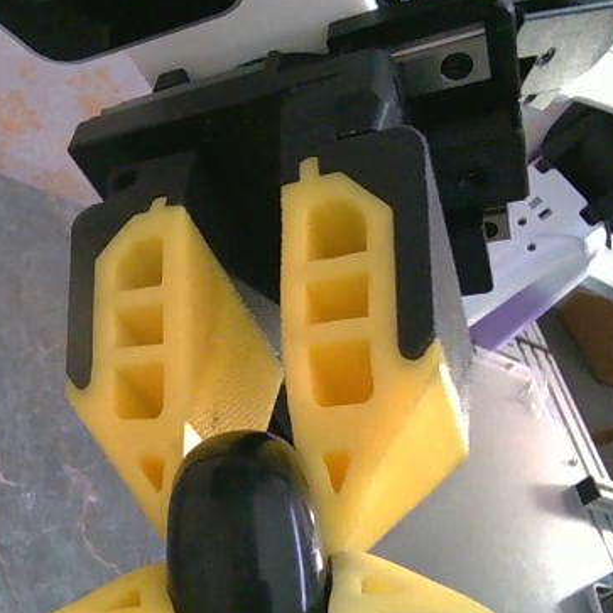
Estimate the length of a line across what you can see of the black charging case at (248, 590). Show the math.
Real size ≈ 1.9 cm
Edge pixels: (169, 590), (328, 590)
Size in the image = 328 − 169 = 159 px
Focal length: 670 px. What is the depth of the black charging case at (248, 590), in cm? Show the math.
Depth = focal length × real size ÷ size in the image = 670 × 1.9 ÷ 159 = 8.0 cm
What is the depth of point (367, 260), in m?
0.106
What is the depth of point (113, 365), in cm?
12.1
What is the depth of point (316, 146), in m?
0.116
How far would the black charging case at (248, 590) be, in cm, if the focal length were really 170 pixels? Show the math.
Depth = focal length × real size ÷ size in the image = 170 × 1.9 ÷ 159 = 2.0 cm
